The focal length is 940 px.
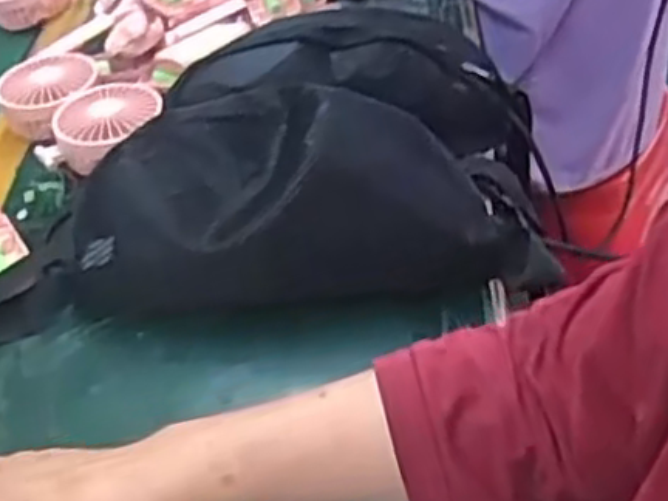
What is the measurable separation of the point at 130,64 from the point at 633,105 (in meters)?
0.52

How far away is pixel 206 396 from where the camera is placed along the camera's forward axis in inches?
23.44

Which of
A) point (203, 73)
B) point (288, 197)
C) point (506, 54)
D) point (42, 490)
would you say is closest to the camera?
point (42, 490)

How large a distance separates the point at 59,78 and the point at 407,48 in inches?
11.39

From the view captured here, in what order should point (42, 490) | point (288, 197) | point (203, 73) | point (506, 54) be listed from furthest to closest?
point (506, 54), point (203, 73), point (288, 197), point (42, 490)

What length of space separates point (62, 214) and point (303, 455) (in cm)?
34.0

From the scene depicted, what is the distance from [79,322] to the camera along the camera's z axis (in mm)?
617

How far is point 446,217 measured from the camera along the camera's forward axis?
1.980 ft

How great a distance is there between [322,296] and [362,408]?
168mm

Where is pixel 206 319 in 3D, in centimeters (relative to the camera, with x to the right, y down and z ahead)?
(-8.4, 4.5, 61.5)

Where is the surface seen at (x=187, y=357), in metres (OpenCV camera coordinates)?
(-0.093, 0.068, 0.596)

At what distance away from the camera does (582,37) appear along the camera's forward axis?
36.41 inches

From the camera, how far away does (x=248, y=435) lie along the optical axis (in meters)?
0.45

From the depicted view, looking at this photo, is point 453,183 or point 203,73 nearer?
point 453,183

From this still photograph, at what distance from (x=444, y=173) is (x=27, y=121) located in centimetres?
36.4

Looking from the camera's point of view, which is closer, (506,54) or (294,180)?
(294,180)

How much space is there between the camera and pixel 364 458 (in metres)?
0.45

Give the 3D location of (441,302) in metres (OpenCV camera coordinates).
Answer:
(0.071, 0.034, 0.629)

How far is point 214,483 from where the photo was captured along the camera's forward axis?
437 millimetres

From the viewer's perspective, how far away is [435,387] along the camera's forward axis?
45.5 cm

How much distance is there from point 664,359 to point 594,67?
2.223 feet

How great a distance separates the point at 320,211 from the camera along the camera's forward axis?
58.8 centimetres

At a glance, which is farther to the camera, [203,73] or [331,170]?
[203,73]
